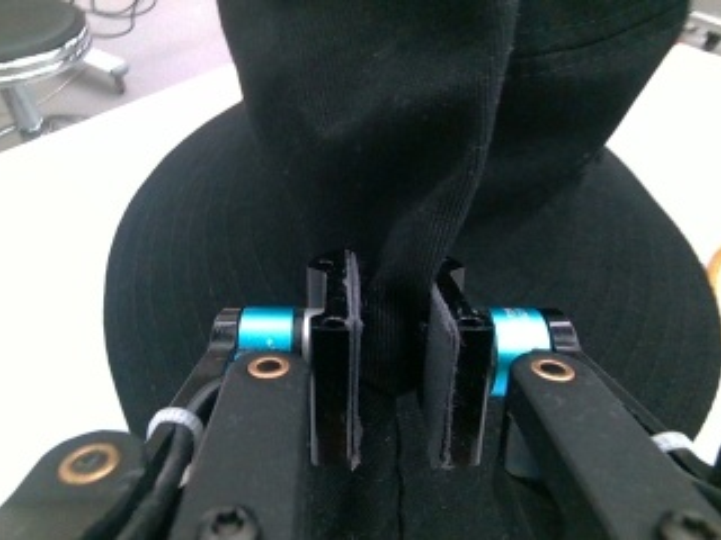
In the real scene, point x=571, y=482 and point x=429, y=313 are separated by 4.4 centimeters, point to point.
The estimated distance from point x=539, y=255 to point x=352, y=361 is 13.1 centimeters.
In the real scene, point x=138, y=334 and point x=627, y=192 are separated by 21.9 centimeters, point to point.
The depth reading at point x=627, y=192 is 23.3 centimeters.
